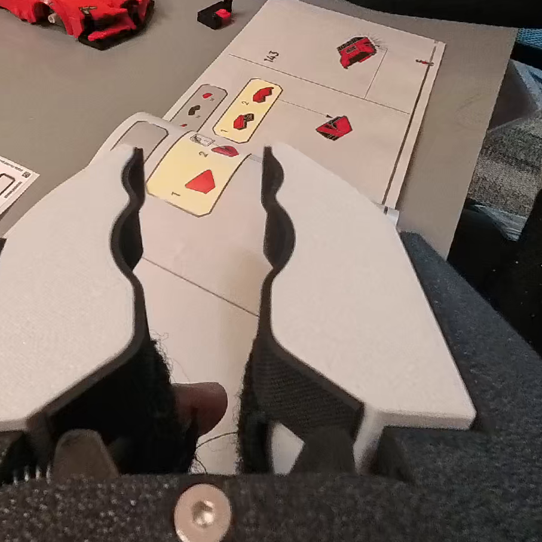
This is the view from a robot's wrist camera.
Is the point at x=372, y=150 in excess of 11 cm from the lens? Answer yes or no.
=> Yes
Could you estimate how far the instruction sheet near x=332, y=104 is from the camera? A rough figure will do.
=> 27 cm
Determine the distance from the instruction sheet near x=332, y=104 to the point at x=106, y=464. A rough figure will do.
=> 25 cm
